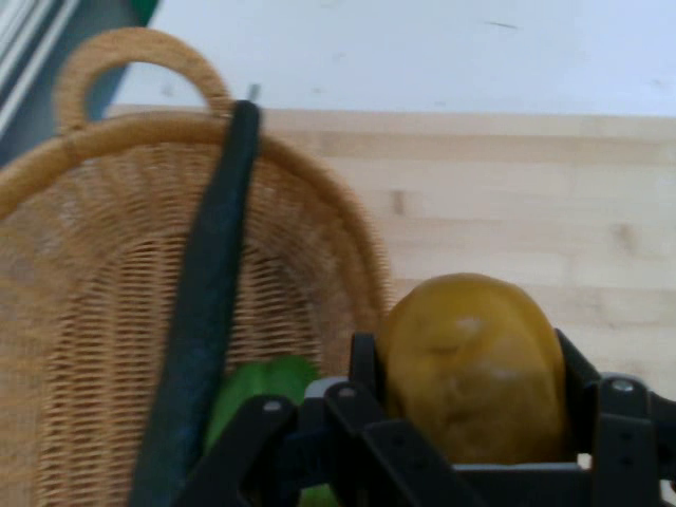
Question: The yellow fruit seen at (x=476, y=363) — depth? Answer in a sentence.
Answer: The camera is 0.145 m from the yellow fruit seen at (x=476, y=363).

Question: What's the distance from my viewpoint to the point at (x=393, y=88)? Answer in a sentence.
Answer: That's 0.502 m.

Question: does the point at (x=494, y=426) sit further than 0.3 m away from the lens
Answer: Nope.

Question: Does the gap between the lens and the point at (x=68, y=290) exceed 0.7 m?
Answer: Nope.

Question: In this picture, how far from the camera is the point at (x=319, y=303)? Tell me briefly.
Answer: Around 0.413 m.

